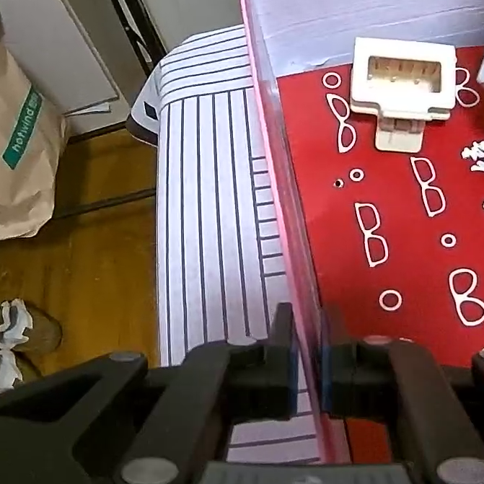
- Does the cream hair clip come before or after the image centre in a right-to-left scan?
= before
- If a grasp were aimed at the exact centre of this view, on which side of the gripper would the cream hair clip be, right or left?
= right
